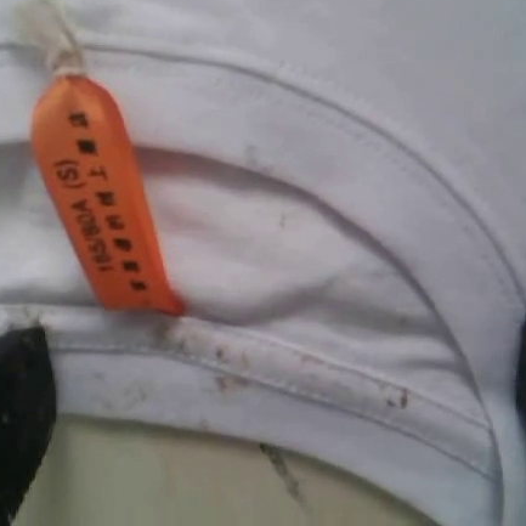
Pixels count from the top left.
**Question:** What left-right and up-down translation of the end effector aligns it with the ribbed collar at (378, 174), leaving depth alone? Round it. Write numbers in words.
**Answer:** Right by two centimetres; up by four centimetres.

